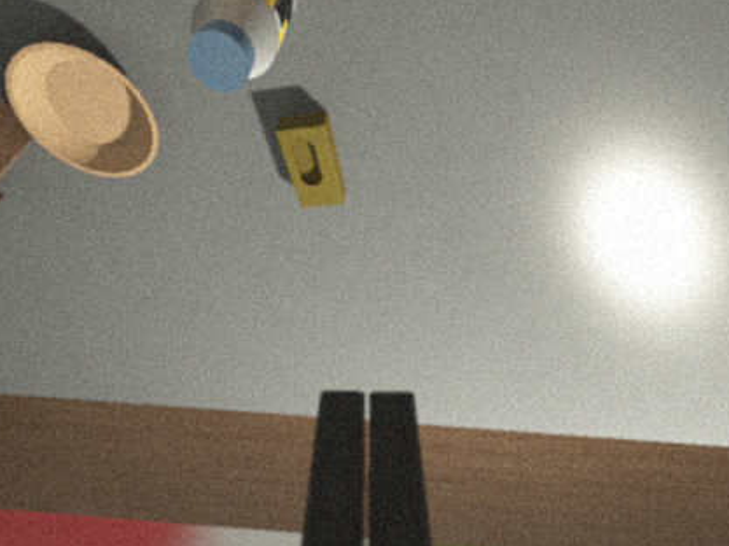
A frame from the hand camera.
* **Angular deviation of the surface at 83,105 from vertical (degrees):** 90 deg
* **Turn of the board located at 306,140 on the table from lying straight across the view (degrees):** 81 deg
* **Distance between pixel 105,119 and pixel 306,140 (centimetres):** 15.6 cm
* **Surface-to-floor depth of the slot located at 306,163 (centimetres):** 0.7 cm
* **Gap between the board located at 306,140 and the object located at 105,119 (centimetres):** 8.7 cm
